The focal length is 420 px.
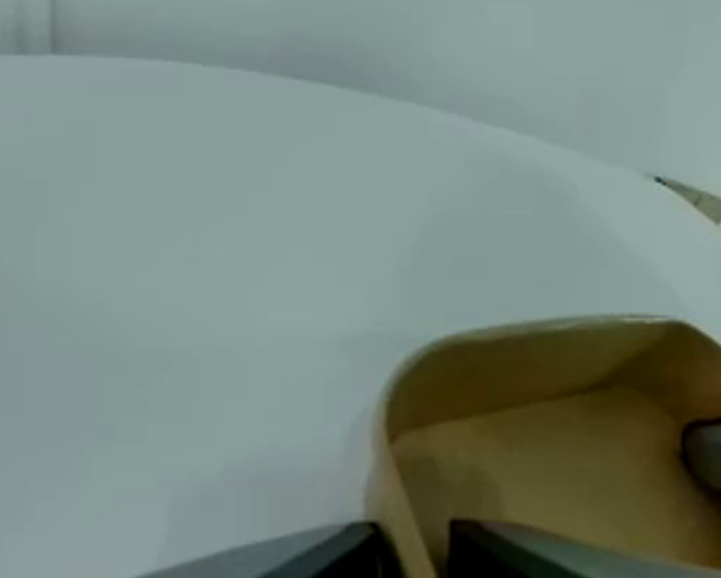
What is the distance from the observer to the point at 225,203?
21.7 centimetres

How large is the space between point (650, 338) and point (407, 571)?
12.3 cm

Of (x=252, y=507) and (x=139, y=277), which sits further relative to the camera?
(x=139, y=277)

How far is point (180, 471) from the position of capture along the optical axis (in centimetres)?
11.5

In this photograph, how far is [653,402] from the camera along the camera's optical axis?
0.462 ft

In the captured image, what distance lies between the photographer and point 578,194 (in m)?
0.381

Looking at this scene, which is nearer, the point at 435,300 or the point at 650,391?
the point at 650,391

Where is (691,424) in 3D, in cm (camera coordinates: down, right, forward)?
(5.3, 13.0, 13.0)

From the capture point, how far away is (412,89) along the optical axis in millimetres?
501

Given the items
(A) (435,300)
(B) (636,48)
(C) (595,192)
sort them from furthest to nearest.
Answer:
(B) (636,48)
(C) (595,192)
(A) (435,300)

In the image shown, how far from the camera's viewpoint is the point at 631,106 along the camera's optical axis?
2.034ft

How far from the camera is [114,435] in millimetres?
117

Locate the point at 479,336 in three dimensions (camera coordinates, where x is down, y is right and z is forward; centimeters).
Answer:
(1.4, 3.4, 11.6)

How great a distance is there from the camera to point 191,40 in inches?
15.34

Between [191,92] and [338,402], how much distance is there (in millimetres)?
286

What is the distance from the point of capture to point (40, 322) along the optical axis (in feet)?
0.448

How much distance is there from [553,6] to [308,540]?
63.6 centimetres

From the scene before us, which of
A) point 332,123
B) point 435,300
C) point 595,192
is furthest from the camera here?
point 595,192

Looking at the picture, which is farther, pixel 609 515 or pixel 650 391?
pixel 650 391

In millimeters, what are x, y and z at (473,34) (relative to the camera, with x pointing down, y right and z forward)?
(-322, 135, 471)

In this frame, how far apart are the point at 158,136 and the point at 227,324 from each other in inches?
6.38

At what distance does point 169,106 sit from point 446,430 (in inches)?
11.45

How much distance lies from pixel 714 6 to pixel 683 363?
809mm
